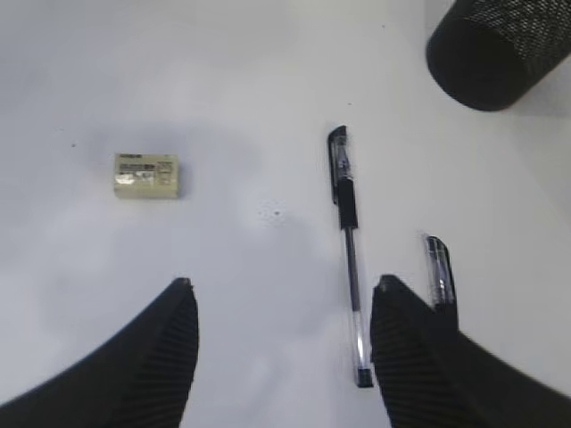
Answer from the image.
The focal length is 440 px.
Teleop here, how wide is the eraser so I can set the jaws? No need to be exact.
approximately 24 mm

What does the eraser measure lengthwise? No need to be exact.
approximately 34 mm

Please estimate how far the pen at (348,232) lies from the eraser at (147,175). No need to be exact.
approximately 116 mm

